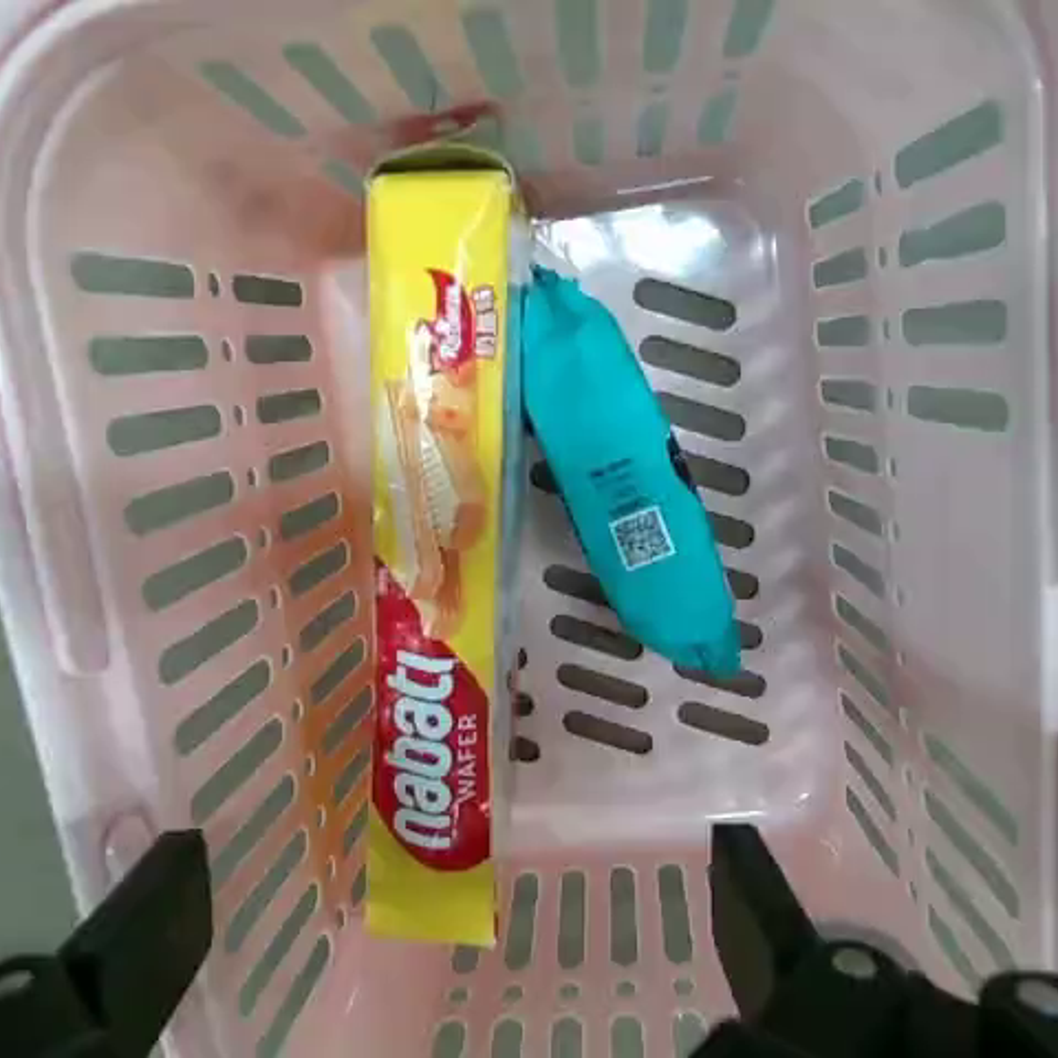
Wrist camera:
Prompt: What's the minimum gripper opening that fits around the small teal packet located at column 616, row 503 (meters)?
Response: 0.035 meters

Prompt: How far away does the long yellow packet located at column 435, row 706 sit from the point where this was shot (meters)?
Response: 0.209 meters

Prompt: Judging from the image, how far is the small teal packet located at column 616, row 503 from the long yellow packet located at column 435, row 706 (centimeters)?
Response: 7.8 centimeters

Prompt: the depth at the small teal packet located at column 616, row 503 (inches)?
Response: 9.6 inches

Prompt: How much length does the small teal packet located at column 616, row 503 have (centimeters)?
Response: 12.3 centimeters

